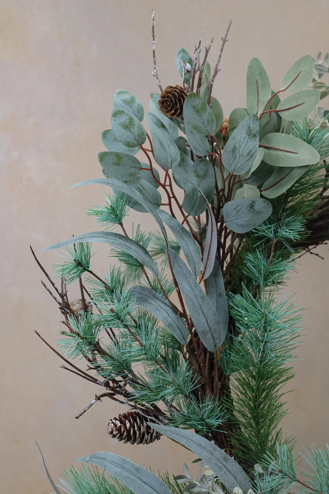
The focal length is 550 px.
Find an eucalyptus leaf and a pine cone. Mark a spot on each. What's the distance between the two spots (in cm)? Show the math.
Eucalyptus leaf: pixel (114, 243), depth ≈ 52.6 cm
Pine cone: pixel (132, 429), depth ≈ 54.5 cm
Offset across the image ≈ 18.3 cm
Depth offset = 54.5 - 52.6 = 1.9 cm
Total distance = √(offset across the image² + depth offset²) = √(18.3² + 1.9²) = 18.4 cm
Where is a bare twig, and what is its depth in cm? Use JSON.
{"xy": [218, 61], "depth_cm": 56.2}
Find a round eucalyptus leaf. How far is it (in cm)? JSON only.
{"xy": [242, 146], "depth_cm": 49.9}
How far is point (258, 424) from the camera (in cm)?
55.5
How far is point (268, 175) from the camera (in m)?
0.564
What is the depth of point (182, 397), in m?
0.536
